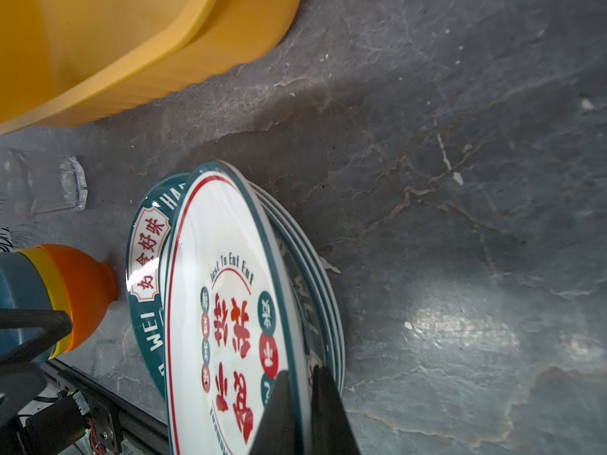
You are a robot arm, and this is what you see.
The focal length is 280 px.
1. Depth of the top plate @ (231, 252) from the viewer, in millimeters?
That's 154 millimeters.
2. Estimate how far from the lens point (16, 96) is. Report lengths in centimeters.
Depth: 27.7 centimeters.
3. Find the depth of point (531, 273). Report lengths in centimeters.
12.3 centimeters.
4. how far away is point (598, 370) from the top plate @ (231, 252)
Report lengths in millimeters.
Looks like 171 millimeters.
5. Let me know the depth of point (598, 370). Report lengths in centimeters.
Depth: 11.7 centimeters.
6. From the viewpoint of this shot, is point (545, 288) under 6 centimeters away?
no
